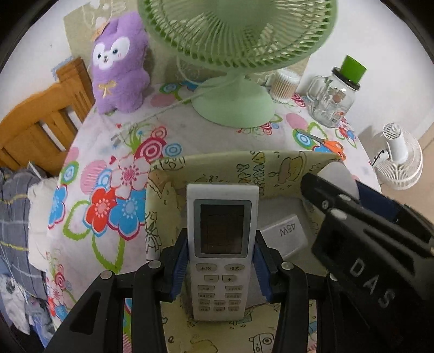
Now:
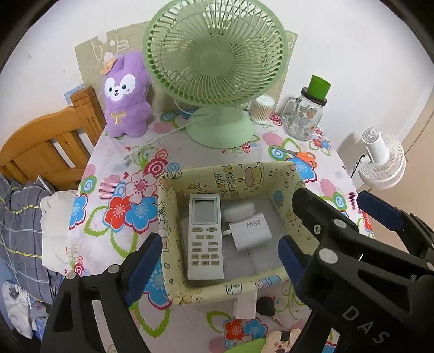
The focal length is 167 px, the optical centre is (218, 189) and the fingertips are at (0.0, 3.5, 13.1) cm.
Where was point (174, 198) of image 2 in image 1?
[172, 198]
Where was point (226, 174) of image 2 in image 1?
[255, 166]
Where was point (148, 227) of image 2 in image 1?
[138, 233]
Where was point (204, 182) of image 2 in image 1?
[219, 175]
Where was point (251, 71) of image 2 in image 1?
[291, 26]
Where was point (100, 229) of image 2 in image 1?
[81, 232]
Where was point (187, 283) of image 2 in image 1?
[193, 321]
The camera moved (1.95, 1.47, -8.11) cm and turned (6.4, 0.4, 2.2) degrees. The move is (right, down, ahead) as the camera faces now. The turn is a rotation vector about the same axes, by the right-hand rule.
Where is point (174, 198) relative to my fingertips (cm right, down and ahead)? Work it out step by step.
In image 1: (172, 198)
Lens distortion: small
Without the rotation = (172, 198) rotated by (-6.4, -0.4, -2.2) degrees = (171, 219)
Shift in y = 219 − 198 = 21 px
Pixels from centre = 219 − 189 = 30 px
Depth = (focal length × move down − pixels from centre × move ahead) ÷ shift = (167 × 1.47 − 30 × (-8.11)) ÷ 21 = (245.49 − (-243.3)) ÷ 21 = 488.79 ÷ 21 = 23.3 cm
Right of the camera ≈ -6.4 cm
Down from the camera ≈ 1.2 cm
From the fingertips = (right, down, depth) − fingertips = (-6.4, 1.2, 23.3) − (0.0, 3.5, 13.1) = (-6.4, -2.3, 10.2) cm
Between the fingers? no
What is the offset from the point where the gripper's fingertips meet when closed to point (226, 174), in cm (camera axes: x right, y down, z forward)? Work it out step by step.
In image 1: (255, 166)
Lens distortion: small
Without the rotation = (255, 166) rotated by (-6.4, -0.4, -2.2) degrees = (253, 183)
Shift in x = 253 − 226 = 27 px
Pixels from centre = 253 − 218 = 35 px
Depth = (focal length × move right − pixels from centre × move ahead) ÷ shift = (167 × 1.95 − 35 × (-8.11)) ÷ 27 = (325.65 − (-283.85)) ÷ 27 = 609.5 ÷ 27 = 22.6 cm
Right of the camera = (x − centre x) × depth ÷ focal length = (226 − 218) × 22.6 ÷ 167 = 1.1 cm
Down from the camera = (y − centre y) × depth ÷ focal length = (174 − 189) × 22.6 ÷ 167 = -2.0 cm
From the fingertips = (right, down, depth) − fingertips = (1.1, -2.0, 22.6) − (0.0, 3.5, 13.1) = (1.1, -5.5, 9.5) cm
Between the fingers? no
